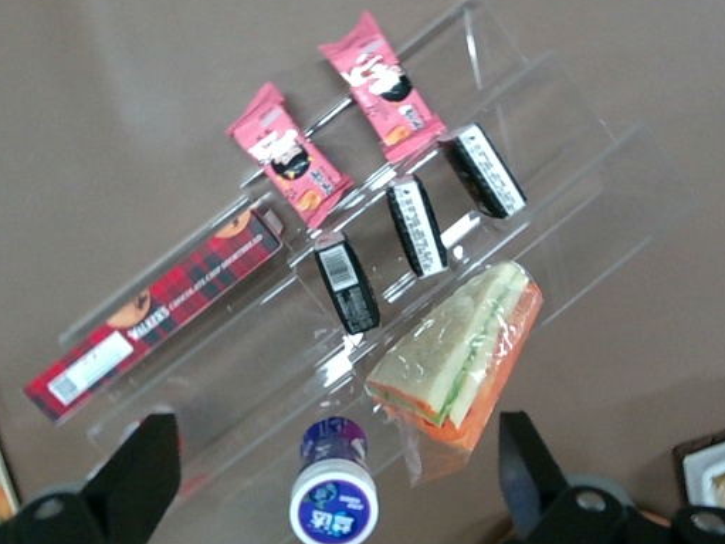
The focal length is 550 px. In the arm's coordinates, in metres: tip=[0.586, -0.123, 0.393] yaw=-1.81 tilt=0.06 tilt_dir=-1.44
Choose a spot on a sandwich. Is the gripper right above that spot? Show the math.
Sandwich: at (464, 350)
Where the gripper would land: (348, 264)
Offset right in the picture: about 0.072 m
Offset up in the picture: about -0.042 m
Picture right, in the arm's axes = (cos(yaw), sin(yaw)) = (cos(-1.81), sin(-1.81)) = (-0.237, -0.972)
Picture up, in the arm's axes = (-sin(yaw), cos(yaw)) = (0.972, -0.237)
Move = offset right * picture right + offset up * picture up = 0.072 * (-0.237, -0.972) + (-0.042) * (0.972, -0.237) = (-0.058, -0.060) m
Target = tip + move = (0.586, -0.123) + (-0.058, -0.060) = (0.528, -0.183) m
Distance to move = sqrt((-0.058)^2 + (-0.060)^2) = 0.083 m
Lined up (within 0.02 m)? 0.083 >= 0.02, so no
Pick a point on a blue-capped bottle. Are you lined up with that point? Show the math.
Blue-capped bottle: at (335, 503)
Where the gripper would land: (348, 264)
Offset right in the picture: about -0.010 m
Offset up in the picture: about -0.134 m
Picture right, in the arm's axes = (cos(yaw), sin(yaw)) = (cos(-1.81), sin(-1.81)) = (-0.237, -0.972)
Picture up, in the arm's axes = (-sin(yaw), cos(yaw)) = (0.972, -0.237)
Move = offset right * picture right + offset up * picture up = -0.010 * (-0.237, -0.972) + (-0.134) * (0.972, -0.237) = (-0.128, 0.041) m
Target = tip + move = (0.586, -0.123) + (-0.128, 0.041) = (0.458, -0.082) m
Distance to move = sqrt((-0.128)^2 + 0.041^2) = 0.134 m
Lined up (within 0.02 m)? 0.134 >= 0.02, so no
